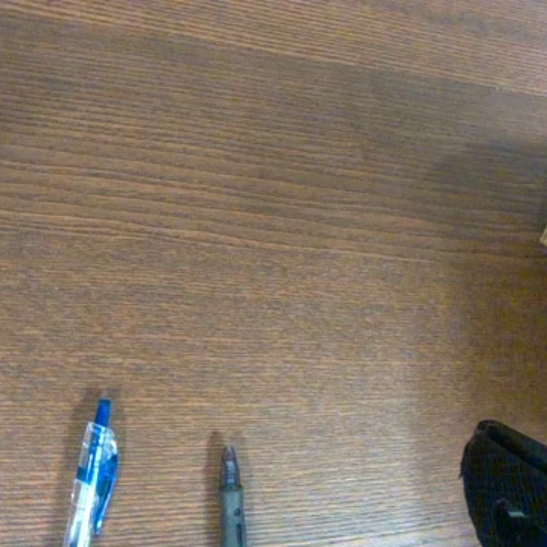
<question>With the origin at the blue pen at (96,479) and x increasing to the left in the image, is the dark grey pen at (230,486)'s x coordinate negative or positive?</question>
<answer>negative</answer>
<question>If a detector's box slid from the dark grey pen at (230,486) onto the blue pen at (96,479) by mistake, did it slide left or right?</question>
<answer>left</answer>
